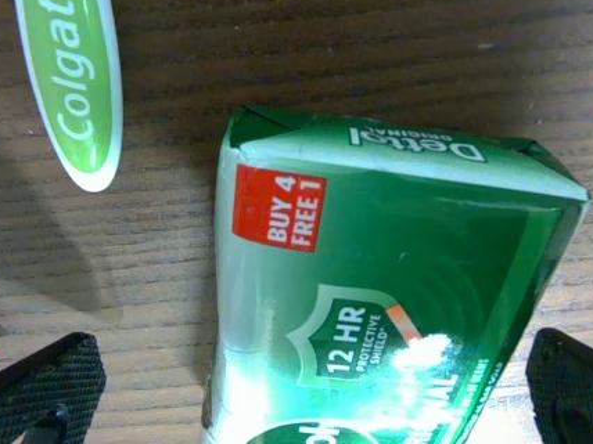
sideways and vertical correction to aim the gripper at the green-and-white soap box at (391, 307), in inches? 1 to the right, 1 up
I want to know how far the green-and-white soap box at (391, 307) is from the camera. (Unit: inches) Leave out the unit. 3
